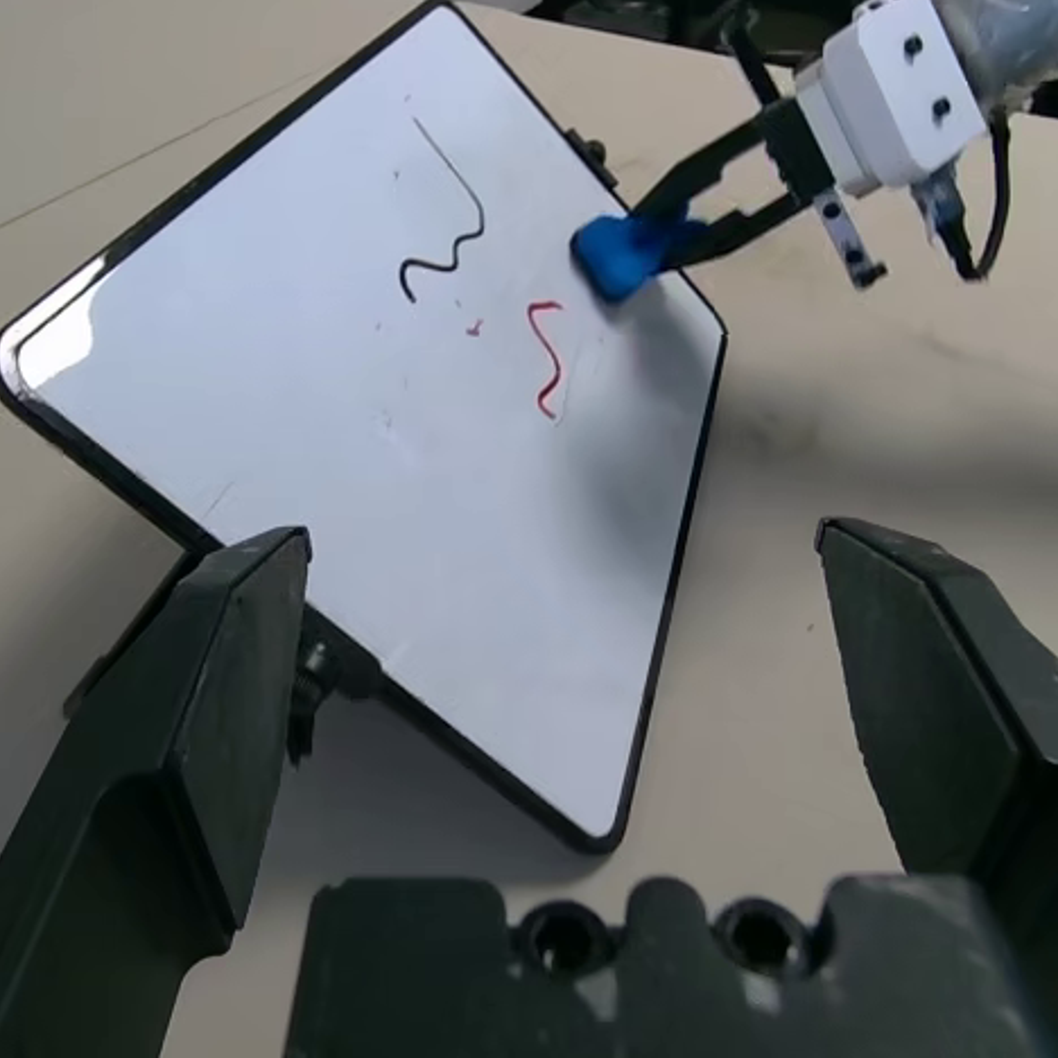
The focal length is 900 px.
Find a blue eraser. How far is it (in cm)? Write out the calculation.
Position in the image: (620, 254)
Edge pixels: (617, 218), (660, 271)
Apparent span = √((660 − 617)² + (271 − 218)²) = 68 px
Actual span ≈ 1.1 cm
Depth = focal length × actual span ÷ apparent span = 900 × 1.1 ÷ 68 = 14.6 cm
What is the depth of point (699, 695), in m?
0.13
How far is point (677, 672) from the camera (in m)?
0.13
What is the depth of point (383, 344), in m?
0.11
